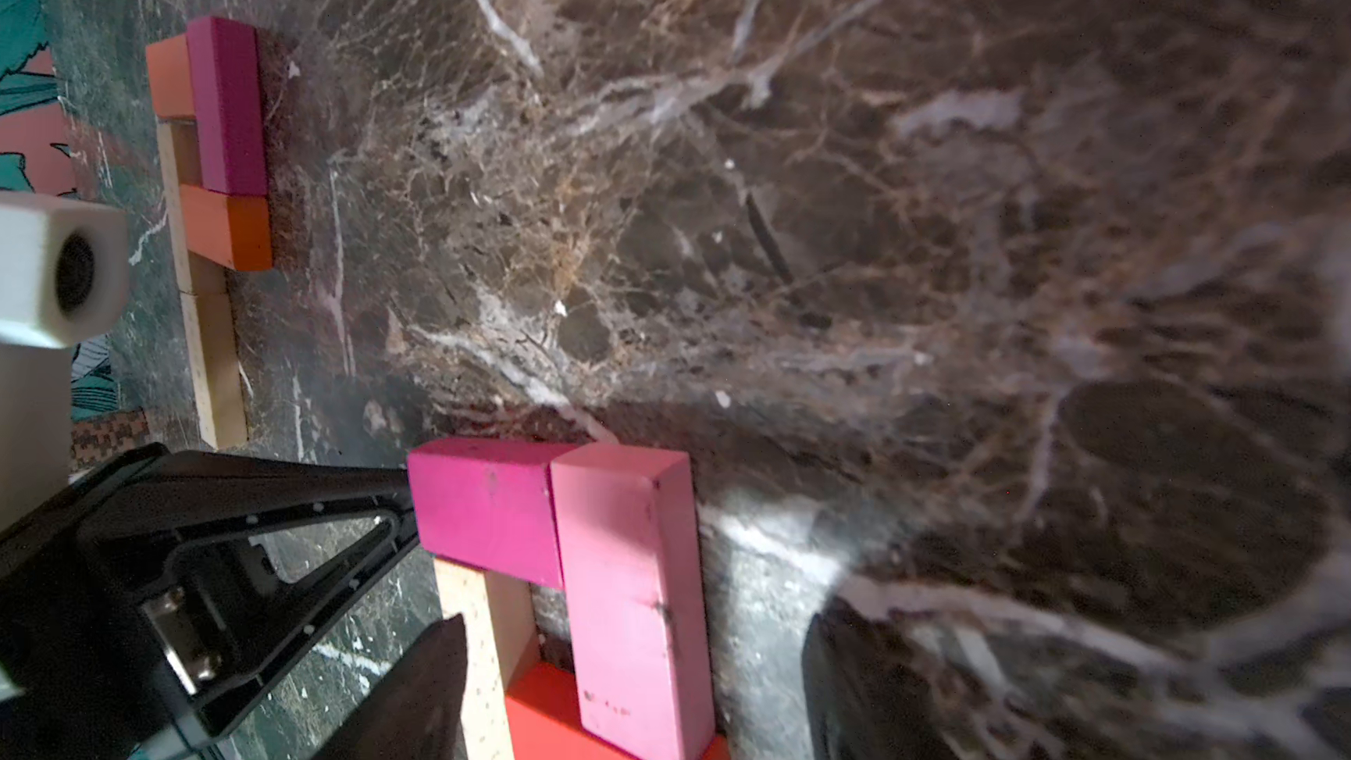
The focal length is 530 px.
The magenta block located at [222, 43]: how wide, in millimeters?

Just about 27mm.

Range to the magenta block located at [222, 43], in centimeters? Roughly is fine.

20cm or so.

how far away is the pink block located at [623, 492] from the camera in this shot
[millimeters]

That's 105mm.

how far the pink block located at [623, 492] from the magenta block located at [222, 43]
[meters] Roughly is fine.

About 0.22m.

